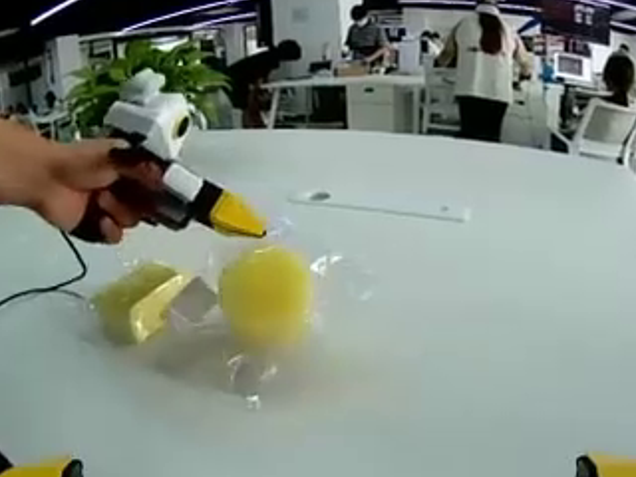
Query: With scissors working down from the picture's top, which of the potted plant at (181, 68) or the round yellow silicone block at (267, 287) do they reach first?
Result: the potted plant
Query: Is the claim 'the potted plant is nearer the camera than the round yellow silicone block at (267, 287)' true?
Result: no
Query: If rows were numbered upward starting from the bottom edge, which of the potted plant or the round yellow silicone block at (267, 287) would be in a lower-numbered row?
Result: the round yellow silicone block
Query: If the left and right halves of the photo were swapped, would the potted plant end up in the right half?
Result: yes
